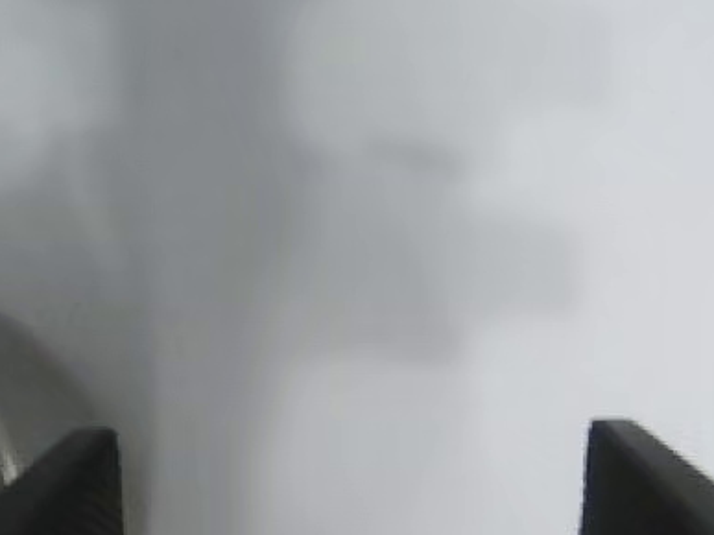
How far into the scene is pixel (303, 209), counting from the camera? Measure in centimeters. Use a full sentence.
=> The distance between the lens and pixel (303, 209) is 27.5cm.
Tell me the distance from the camera to pixel (600, 443). Measure in centimeters. Use a full sentence.
=> Along the camera's viewing axis, pixel (600, 443) is 11.5cm out.
Where along the depth axis is pixel (296, 447), counting from the camera? Measure in centimeters. Use a full sentence.
=> The distance between the lens and pixel (296, 447) is 27.5cm.
Could you estimate how far pixel (368, 176) is from the camera? Measure in centimeters. Use a full sentence.
=> The depth of pixel (368, 176) is 27.0cm.
Does the gap between the lens and pixel (541, 301) exceed 54cm? Answer yes or no.
=> No
Guess how far pixel (683, 39) is from the lens. Measure in centimeters. Use a full sentence.
=> The range from the camera to pixel (683, 39) is 24.7cm.
What's the spatial distance between pixel (296, 447) and pixel (600, 443)? Measure in centimeters. Use a full sentence.
=> Going straight from pixel (296, 447) to pixel (600, 443) covers 17.0cm.
